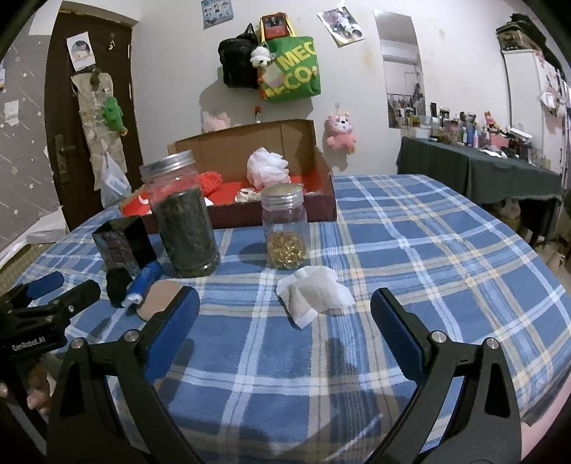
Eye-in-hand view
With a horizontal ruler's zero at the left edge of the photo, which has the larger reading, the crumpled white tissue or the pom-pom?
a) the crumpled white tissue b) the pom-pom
a)

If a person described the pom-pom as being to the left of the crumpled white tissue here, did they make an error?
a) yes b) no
b)

